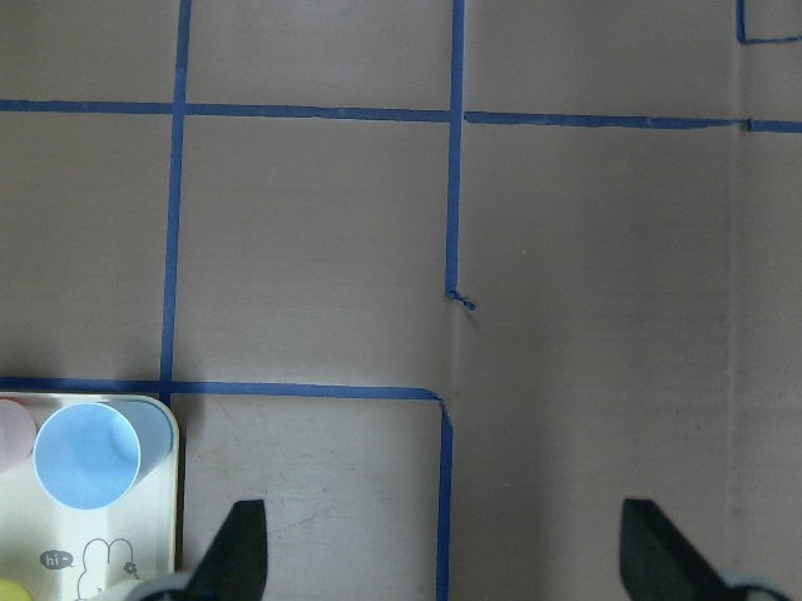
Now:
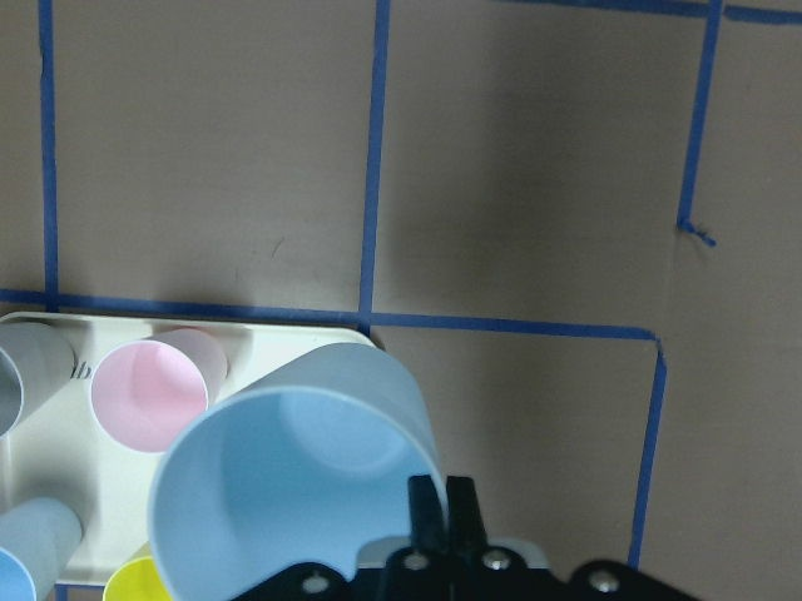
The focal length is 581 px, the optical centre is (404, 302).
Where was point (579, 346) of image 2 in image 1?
[366, 407]
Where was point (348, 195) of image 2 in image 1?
[150, 278]
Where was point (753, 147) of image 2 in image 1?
[505, 223]
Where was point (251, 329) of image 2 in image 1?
[58, 398]
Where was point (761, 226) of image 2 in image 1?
[522, 291]
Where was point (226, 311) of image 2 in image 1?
[40, 383]
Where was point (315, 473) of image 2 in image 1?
out of view
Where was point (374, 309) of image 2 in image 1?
[173, 378]
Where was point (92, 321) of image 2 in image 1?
out of view
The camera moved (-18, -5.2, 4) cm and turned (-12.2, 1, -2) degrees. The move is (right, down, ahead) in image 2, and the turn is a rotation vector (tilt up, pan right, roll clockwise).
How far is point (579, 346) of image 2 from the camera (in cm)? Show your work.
Same point in image 1: (366, 407)
Lens distortion: small
Corrected for the turn = (366, 407) rotated by (12.2, -1, 2) degrees = (355, 281)
Shift in x = 355 - 579 = -224 px
Pixels from centre = 355 - 404 = -49 px
Depth = (focal length × move right - pixels from centre × move ahead) / shift = (581 × (-18) - (-49) × 4) / (-224) = (-10458 - (-196)) / (-224) = -10262 / (-224) = 45.8 cm
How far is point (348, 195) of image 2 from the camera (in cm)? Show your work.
Same point in image 1: (150, 278)
Lens distortion: small
Corrected for the turn = (150, 278) rotated by (12.2, -1, 2) degrees = (132, 141)
Shift in x = 132 - 348 = -216 px
Pixels from centre = 132 - 404 = -272 px
Depth = (focal length × move right - pixels from centre × move ahead) / shift = (581 × (-18) - (-272) × 4) / (-216) = (-10458 - (-1088)) / (-216) = -9370 / (-216) = 43.4 cm
